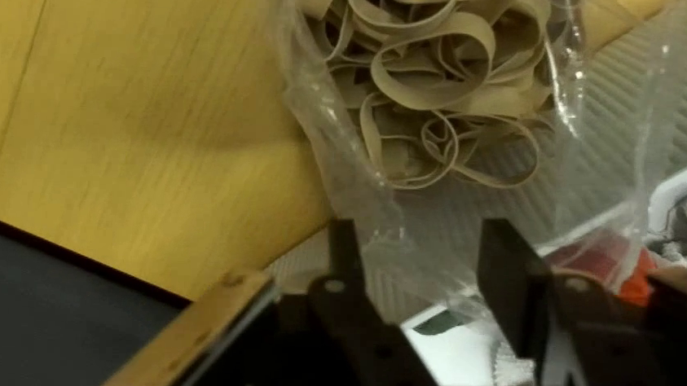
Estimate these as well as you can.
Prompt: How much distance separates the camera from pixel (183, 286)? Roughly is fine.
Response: Relative to the camera, pixel (183, 286) sits at a depth of 47 centimeters.

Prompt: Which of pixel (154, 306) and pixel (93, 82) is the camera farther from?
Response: In terms of distance to the camera, between pixel (154, 306) and pixel (93, 82) the larger belongs to pixel (154, 306).

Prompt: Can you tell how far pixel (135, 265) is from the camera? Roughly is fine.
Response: The distance from the camera to pixel (135, 265) comes out to 46 centimeters.

